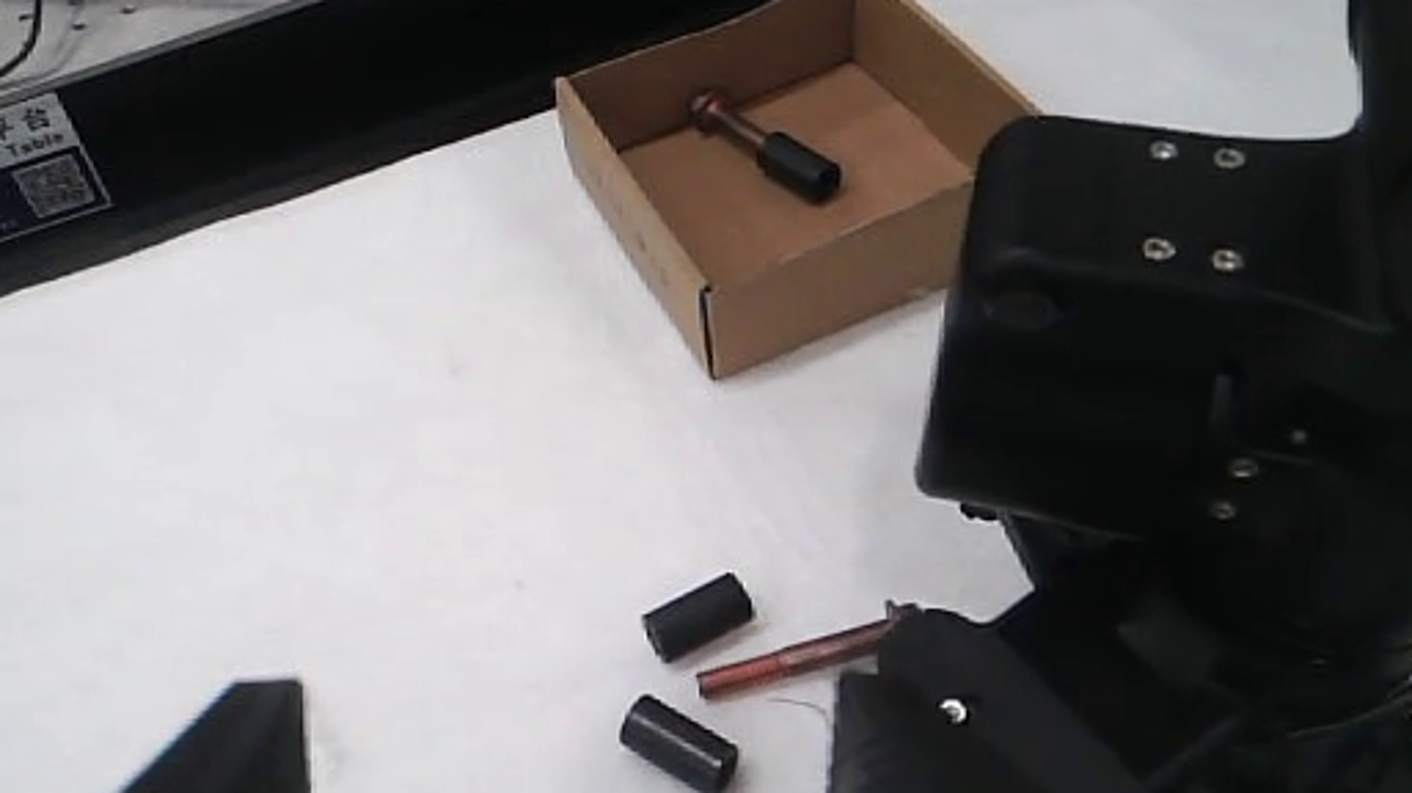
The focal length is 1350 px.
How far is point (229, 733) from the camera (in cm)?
10.3
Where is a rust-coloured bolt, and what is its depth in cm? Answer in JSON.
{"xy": [835, 651], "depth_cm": 41.8}
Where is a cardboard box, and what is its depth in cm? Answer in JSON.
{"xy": [846, 67], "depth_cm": 61.6}
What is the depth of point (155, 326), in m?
0.58
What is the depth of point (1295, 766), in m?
0.27
